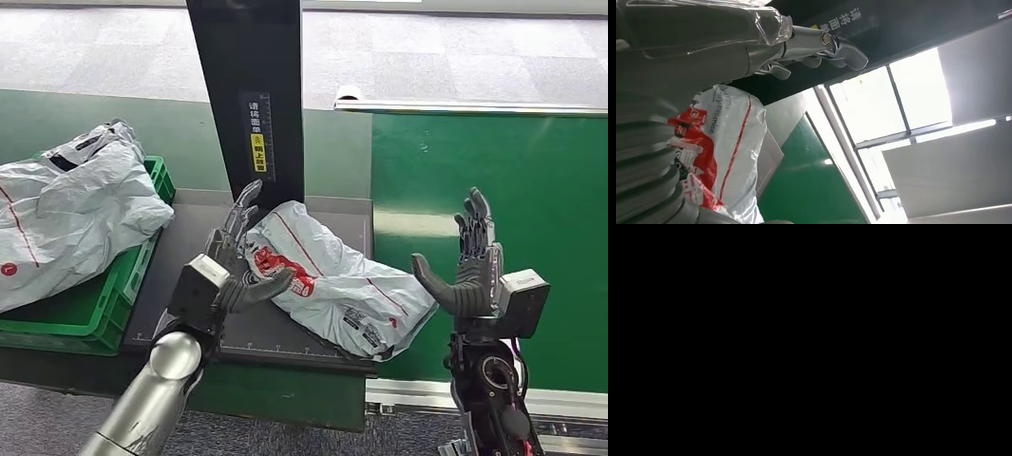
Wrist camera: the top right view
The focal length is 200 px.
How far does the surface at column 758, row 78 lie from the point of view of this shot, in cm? About 32.7 cm.
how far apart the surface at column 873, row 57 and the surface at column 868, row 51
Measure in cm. About 1.0 cm.
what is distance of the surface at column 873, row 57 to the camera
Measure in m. About 0.268 m.
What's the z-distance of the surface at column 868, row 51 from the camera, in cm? About 26.6 cm.
